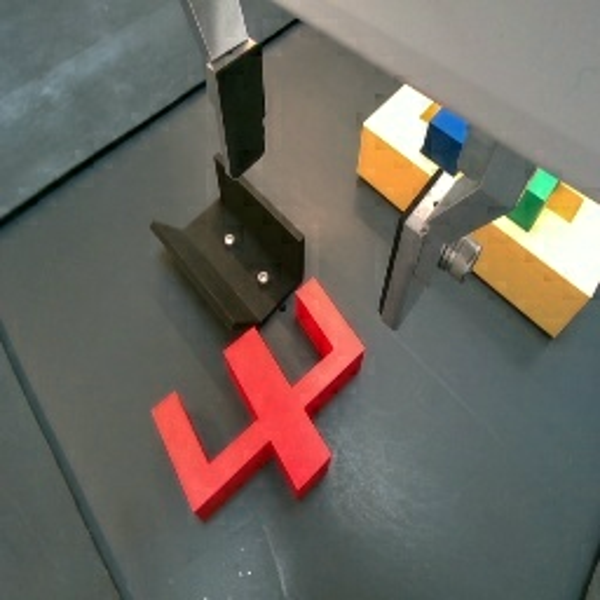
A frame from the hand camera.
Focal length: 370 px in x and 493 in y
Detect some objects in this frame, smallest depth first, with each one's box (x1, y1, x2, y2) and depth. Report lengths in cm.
- red cross-shaped block: [152, 279, 363, 518], 26.7 cm
- green block: [509, 169, 560, 232], 29.7 cm
- wooden block: [473, 197, 600, 338], 30.1 cm
- wooden block: [546, 183, 584, 223], 32.3 cm
- blue block: [422, 108, 469, 176], 32.8 cm
- black metal bracket: [152, 155, 305, 330], 36.4 cm
- wooden block: [356, 87, 438, 211], 37.1 cm

